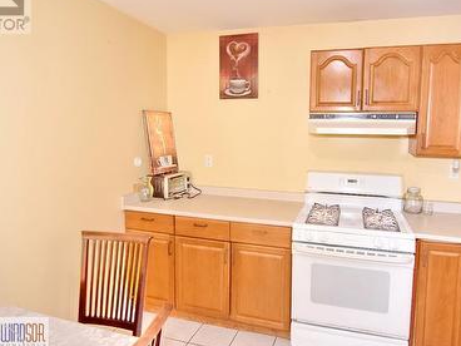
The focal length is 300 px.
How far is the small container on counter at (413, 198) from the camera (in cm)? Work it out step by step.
Edges: (413, 186), (413, 213)
True size ≈ 20.6 cm
Size in pixels = 213 - 186 = 27 px
Distance from the camera = focal length × true size / size in pixels = 300 × 20.6 / 27 = 228.9 cm
